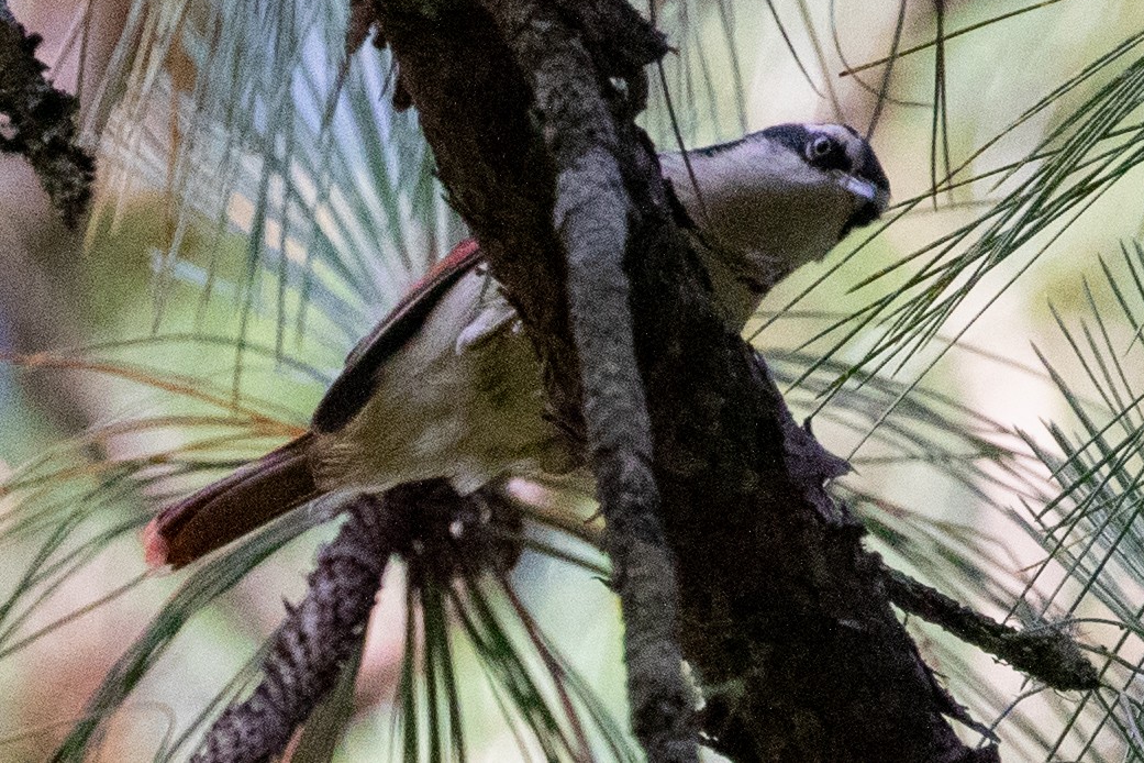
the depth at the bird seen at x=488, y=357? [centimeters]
43.2 centimeters.
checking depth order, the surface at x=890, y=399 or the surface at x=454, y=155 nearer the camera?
The surface at x=454, y=155.
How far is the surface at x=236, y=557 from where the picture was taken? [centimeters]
44.8 centimeters.
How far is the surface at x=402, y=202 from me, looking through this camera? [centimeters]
47.8 centimeters.
